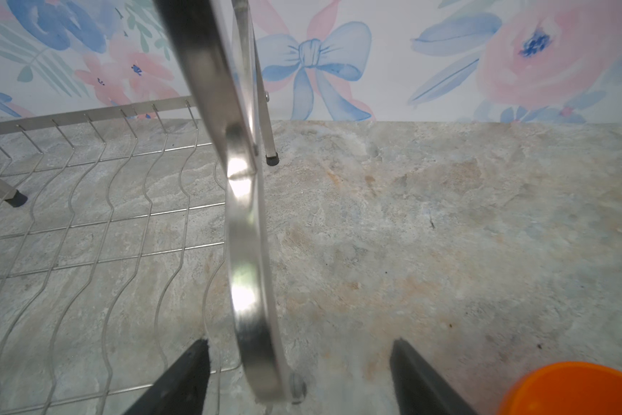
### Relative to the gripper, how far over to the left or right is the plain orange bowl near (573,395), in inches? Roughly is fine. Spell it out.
right six inches

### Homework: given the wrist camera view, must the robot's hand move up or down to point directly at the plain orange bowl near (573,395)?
down

